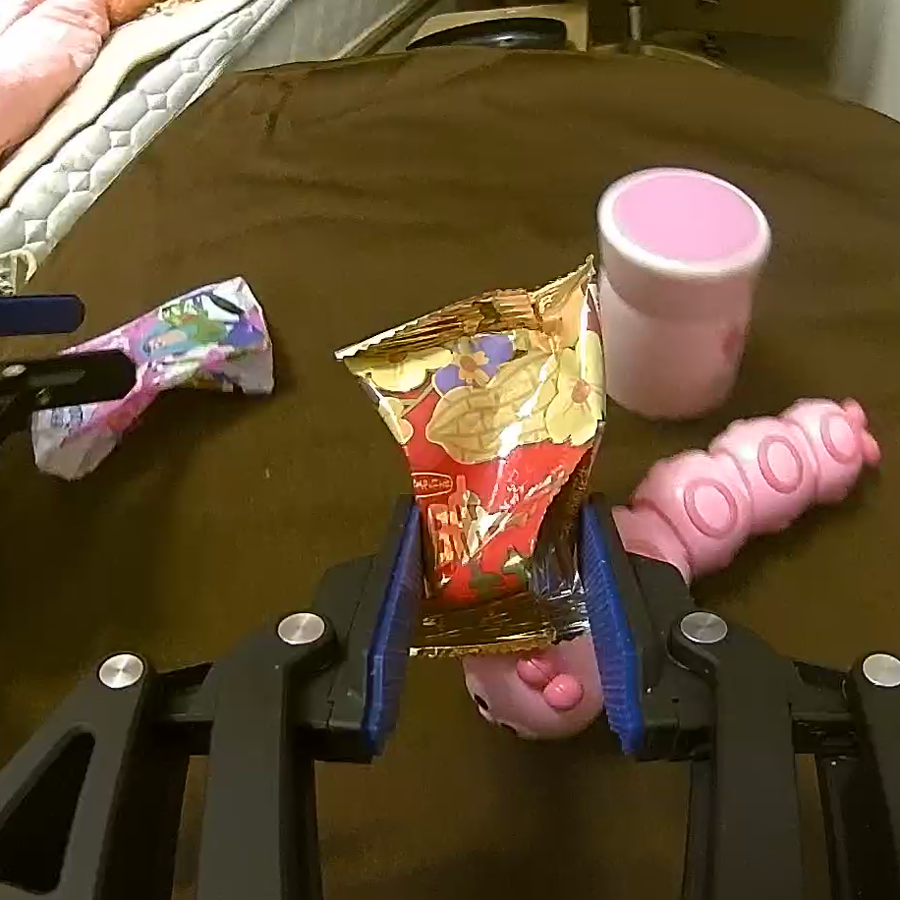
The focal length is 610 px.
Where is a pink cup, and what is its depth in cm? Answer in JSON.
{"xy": [683, 241], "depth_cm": 16.0}
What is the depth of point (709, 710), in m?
0.06
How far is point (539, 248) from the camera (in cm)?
25.5
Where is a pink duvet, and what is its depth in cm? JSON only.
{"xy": [33, 41], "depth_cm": 61.8}
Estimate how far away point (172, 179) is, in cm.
33.9
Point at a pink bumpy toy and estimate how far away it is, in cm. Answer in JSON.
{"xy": [764, 472], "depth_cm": 15.6}
